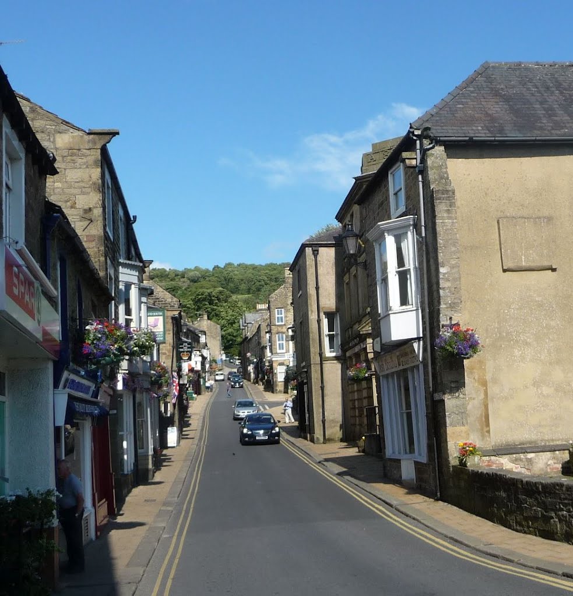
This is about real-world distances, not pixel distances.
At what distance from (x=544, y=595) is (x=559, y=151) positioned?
12.1m

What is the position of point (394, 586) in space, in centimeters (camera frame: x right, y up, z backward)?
(131, -351, -887)

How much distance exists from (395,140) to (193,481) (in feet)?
50.9

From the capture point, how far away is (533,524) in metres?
11.8

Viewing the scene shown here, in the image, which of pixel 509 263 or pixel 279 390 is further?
pixel 279 390

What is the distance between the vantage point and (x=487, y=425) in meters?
16.2

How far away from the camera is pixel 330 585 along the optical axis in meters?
9.17

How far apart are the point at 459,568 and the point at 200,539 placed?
541 cm

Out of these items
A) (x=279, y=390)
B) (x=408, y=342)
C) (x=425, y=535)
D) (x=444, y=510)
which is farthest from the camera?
(x=279, y=390)

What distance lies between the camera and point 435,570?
976 centimetres

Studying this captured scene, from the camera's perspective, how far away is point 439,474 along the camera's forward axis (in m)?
16.4

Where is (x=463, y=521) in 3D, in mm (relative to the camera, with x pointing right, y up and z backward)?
(3300, -4188, -13617)

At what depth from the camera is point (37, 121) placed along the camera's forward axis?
19.2 m

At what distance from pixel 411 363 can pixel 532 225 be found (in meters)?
4.45

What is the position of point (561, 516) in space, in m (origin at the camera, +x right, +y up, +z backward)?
(4.15, -3.31, -11.02)

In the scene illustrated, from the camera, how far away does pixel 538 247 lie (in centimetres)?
1691

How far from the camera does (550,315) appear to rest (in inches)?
661

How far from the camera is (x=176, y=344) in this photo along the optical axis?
1624 inches

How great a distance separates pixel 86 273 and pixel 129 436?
28.2ft

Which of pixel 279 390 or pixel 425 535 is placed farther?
pixel 279 390

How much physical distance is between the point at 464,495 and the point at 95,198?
1160 cm

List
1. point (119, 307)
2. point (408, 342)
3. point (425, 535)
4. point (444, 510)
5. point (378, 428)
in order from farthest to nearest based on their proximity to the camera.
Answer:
1. point (378, 428)
2. point (119, 307)
3. point (408, 342)
4. point (444, 510)
5. point (425, 535)

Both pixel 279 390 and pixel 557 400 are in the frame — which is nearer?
pixel 557 400
